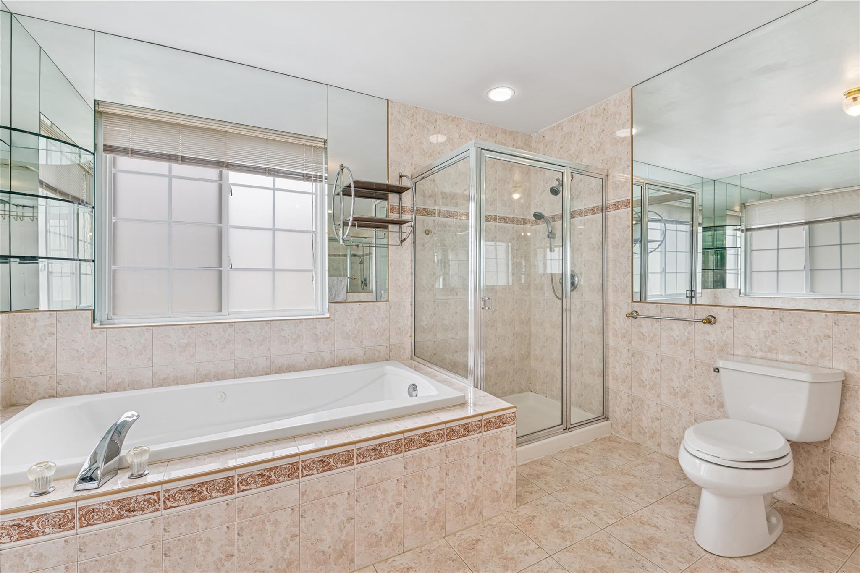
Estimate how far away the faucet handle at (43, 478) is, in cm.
105.2
